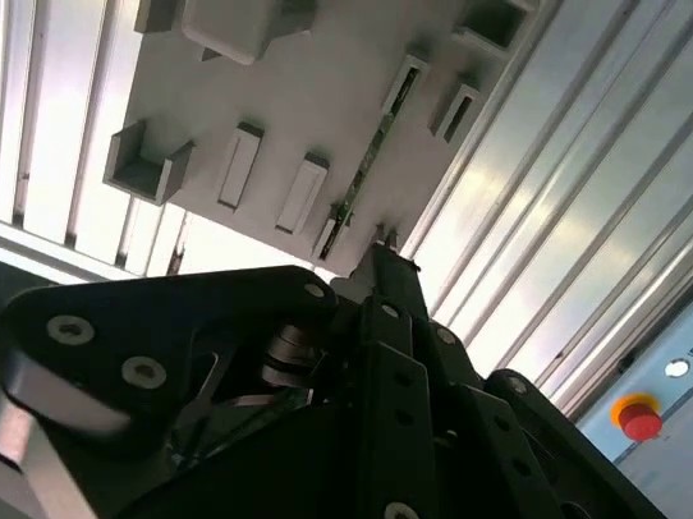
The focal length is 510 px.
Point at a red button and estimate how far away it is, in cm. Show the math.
Pixel: (641, 422)
Edge pixels: (624, 408), (653, 437)
Size in pixels = √((653 - 624)² + (437 - 408)²) = 41 px
Actual size ≈ 3.0 cm
Depth = focal length × actual size / size in pixels = 510 × 3.0 / 41 = 37.3 cm
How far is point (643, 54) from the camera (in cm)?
30.4
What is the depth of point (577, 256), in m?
0.38
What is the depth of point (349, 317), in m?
0.12
